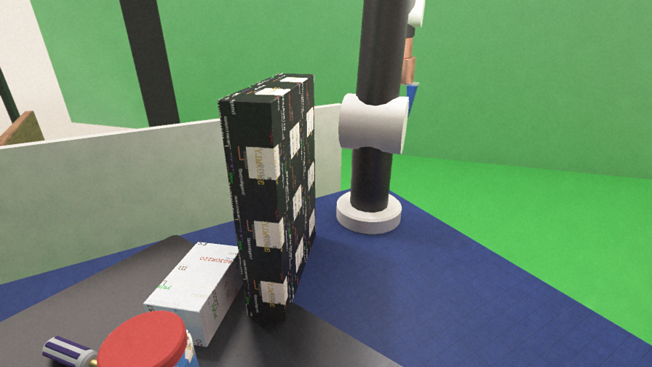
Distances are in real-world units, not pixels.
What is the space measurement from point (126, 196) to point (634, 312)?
7.198ft

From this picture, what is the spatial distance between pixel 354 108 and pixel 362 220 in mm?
205

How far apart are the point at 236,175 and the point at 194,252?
18.9 centimetres

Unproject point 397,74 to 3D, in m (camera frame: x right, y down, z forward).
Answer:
(0.120, -0.182, 0.547)

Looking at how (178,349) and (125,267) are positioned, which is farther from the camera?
(125,267)

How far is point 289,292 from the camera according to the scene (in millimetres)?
448

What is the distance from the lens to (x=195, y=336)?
0.40m

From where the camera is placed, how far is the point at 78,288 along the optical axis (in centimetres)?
49.6

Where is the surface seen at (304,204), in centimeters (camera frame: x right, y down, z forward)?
(-3.3, 3.2, 50.2)

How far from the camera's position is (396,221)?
0.64m

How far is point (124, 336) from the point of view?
0.879ft

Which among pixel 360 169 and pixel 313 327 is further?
pixel 360 169

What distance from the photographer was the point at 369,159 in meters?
0.59

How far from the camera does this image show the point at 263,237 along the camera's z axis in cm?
38.7

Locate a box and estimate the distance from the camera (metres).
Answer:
[271, 186], 0.355 metres

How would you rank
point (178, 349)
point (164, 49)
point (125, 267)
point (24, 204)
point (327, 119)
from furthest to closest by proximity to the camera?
1. point (164, 49)
2. point (327, 119)
3. point (24, 204)
4. point (125, 267)
5. point (178, 349)

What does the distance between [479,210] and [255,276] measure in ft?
7.85

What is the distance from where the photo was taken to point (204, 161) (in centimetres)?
77.5

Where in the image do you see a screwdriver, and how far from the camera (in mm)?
(69,353), 373 mm
